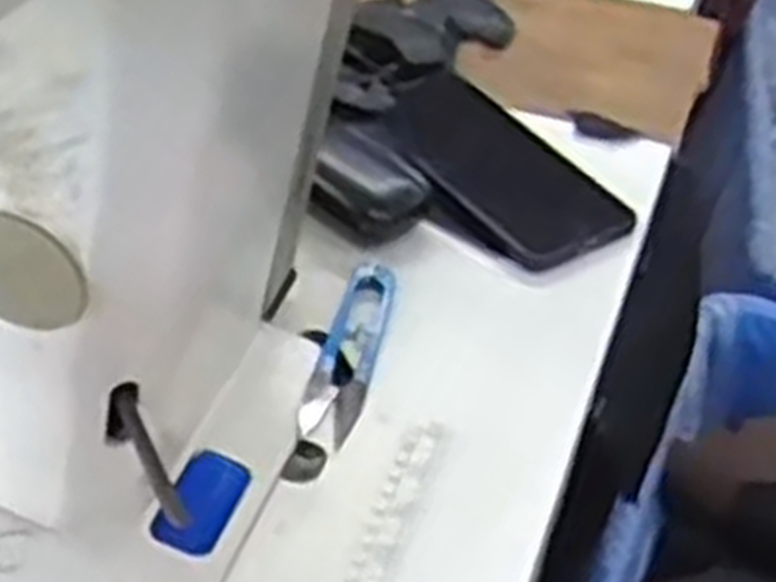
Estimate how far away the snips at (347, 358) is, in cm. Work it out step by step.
Opposite edges: (380, 264), (321, 447)
Actual span ~ 8.9 cm
Span in the image = sqrt((380 - 321)**2 + (447 - 264)**2) = 192 px
Focal length ~ 1390 px
Depth = focal length * actual span / span in the image = 1390 * 8.9 / 192 = 64.4 cm
